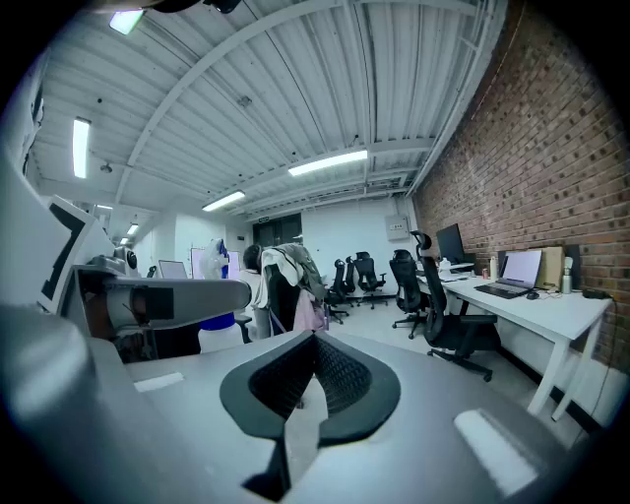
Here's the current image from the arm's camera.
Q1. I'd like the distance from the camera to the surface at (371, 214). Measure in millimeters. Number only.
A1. 3233

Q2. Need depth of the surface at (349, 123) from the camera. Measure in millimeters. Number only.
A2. 1503

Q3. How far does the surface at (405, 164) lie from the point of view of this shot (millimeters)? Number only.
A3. 2264

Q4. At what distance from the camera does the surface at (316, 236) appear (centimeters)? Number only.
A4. 362.3

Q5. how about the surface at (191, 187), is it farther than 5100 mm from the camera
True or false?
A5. False.

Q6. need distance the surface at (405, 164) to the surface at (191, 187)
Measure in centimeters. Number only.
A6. 400.4

